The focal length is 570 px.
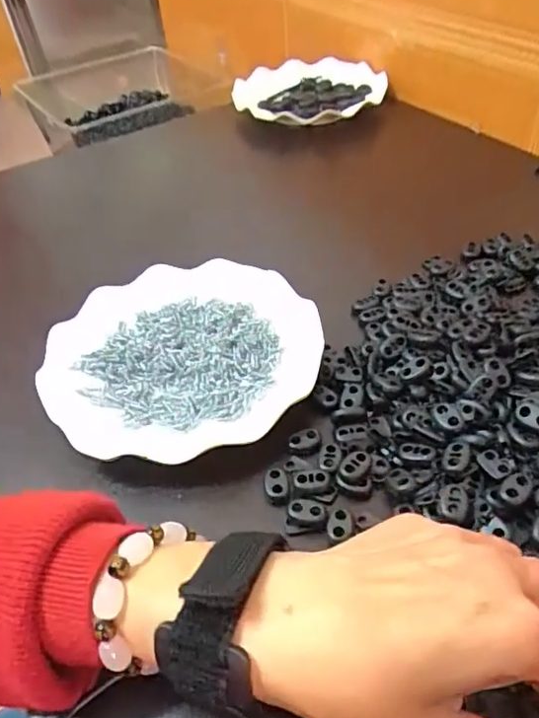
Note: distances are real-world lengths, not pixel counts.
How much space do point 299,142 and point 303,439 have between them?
1.537ft

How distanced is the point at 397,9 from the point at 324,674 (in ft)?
2.57

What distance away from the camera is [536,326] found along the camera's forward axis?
381mm

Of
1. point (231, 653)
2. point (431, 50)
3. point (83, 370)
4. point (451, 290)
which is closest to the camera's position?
point (231, 653)

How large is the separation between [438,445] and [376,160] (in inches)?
20.07

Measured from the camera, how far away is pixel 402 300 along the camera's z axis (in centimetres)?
42.0

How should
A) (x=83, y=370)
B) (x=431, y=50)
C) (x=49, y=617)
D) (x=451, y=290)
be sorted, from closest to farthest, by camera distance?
(x=49, y=617) → (x=83, y=370) → (x=451, y=290) → (x=431, y=50)

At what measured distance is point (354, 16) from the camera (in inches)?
29.70

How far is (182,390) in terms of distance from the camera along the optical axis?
371mm

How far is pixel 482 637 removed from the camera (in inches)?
6.75

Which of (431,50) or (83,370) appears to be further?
(431,50)

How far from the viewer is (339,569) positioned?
0.19 m

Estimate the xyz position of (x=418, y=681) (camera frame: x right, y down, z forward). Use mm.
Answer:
(46, 99, 168)

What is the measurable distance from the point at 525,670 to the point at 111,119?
98.9 centimetres

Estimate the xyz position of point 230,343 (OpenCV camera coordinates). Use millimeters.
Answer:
(-26, -10, 390)

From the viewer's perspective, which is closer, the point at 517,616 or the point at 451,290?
the point at 517,616

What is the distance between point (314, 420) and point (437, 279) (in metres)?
0.17

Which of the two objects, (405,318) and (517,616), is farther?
(405,318)

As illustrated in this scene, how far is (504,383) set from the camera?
335 millimetres

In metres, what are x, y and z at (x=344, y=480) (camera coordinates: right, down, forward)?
(0.041, 0.068, 0.311)

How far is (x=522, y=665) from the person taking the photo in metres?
0.17

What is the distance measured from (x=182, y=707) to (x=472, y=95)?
911 mm

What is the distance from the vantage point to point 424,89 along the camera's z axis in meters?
0.88
